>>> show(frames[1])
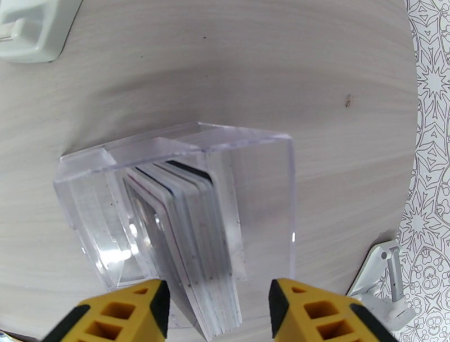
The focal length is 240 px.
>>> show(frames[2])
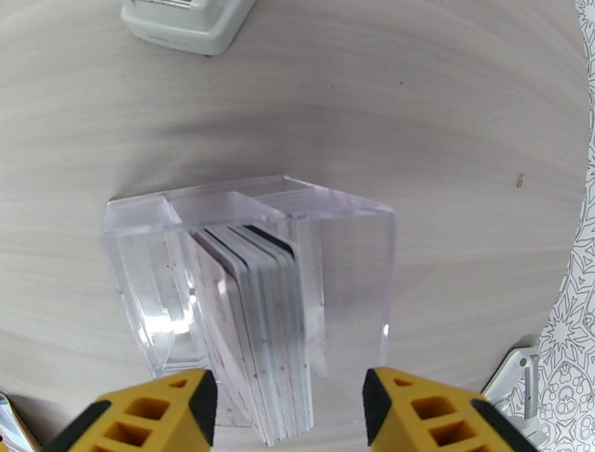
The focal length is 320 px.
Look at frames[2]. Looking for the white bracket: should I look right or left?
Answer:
Left
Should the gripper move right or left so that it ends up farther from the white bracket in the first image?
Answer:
Left
